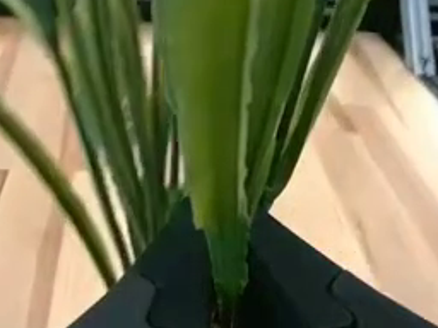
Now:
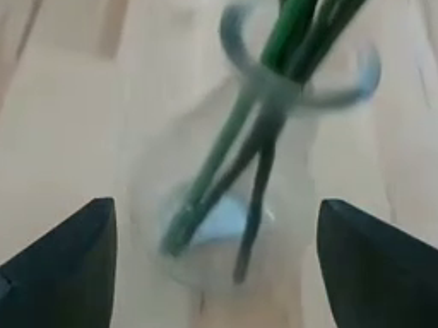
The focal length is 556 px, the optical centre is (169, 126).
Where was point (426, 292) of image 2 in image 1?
on the gripper
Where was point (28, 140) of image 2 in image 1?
out of view
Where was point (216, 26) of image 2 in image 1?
hidden
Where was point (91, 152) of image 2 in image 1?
out of view
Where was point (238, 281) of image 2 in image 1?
out of view
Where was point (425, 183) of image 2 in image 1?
out of view
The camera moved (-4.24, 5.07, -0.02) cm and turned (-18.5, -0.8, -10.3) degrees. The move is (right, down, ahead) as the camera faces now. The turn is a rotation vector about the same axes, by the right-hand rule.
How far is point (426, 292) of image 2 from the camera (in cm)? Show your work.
Match in image 1: it moves with the camera, so can't triangulate
Depth by eye: about 6.9 cm
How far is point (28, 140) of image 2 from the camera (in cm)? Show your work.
Match in image 1: out of view, so can't triangulate
Depth by eye: about 24.1 cm
